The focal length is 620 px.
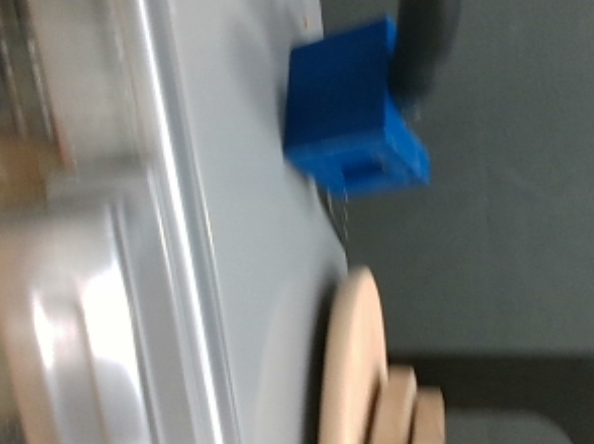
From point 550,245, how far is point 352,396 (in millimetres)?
271

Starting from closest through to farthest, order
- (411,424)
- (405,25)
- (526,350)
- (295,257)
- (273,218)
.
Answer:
(405,25) < (273,218) < (295,257) < (411,424) < (526,350)

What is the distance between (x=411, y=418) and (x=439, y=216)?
8.78 inches

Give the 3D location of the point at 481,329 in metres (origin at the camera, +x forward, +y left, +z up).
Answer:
(0.487, -0.146, -0.085)

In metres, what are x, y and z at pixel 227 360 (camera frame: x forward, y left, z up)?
(0.166, 0.019, -0.037)

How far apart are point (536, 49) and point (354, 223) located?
0.178 m

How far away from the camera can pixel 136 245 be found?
14.8 centimetres

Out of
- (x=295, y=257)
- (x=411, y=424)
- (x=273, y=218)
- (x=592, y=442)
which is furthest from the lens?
(x=592, y=442)

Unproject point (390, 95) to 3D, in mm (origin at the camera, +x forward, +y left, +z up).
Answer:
(206, -32, 42)

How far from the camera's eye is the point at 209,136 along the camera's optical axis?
0.159 metres

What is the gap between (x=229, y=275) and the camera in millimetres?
168

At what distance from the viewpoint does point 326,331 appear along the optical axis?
0.891 feet

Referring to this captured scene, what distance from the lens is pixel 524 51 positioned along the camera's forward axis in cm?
41.9

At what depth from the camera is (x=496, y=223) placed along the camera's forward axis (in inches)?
17.78

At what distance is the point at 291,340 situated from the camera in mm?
222

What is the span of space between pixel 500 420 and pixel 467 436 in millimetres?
30

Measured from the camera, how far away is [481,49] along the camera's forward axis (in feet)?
1.397

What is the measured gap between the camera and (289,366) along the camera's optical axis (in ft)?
0.714

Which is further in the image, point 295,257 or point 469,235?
point 469,235

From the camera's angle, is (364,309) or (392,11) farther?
(392,11)

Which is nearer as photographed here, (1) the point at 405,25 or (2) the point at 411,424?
(1) the point at 405,25

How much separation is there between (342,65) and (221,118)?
70 millimetres

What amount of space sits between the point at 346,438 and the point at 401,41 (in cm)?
13.9
